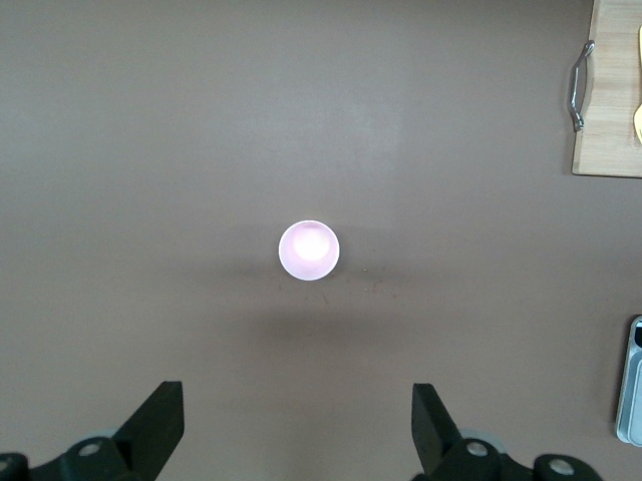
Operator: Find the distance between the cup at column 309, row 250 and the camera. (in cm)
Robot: Maybe 55.2 centimeters.
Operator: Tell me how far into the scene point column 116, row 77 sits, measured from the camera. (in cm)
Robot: I'd estimate 53.9 centimeters.
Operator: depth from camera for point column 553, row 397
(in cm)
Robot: About 60.2 centimeters from the camera.
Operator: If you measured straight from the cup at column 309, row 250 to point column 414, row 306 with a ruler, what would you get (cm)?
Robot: Approximately 18.1 centimeters.
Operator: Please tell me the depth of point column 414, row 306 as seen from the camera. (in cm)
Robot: About 58.3 centimeters from the camera.
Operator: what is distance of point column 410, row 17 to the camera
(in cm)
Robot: 52.5 centimeters, roughly.
